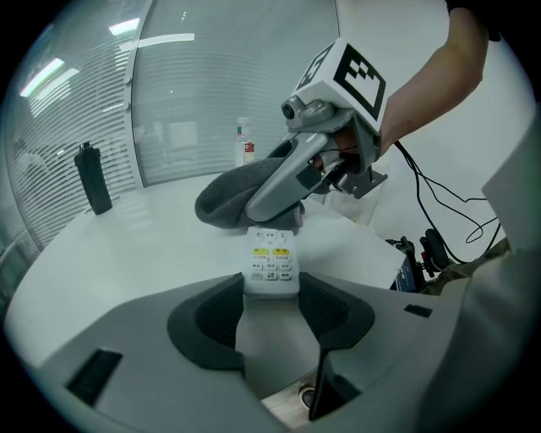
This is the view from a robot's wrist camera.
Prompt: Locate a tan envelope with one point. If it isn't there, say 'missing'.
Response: missing

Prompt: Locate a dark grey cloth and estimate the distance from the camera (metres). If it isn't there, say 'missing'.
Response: [222, 199], 0.123 m

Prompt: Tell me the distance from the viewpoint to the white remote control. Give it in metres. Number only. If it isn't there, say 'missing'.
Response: 0.102

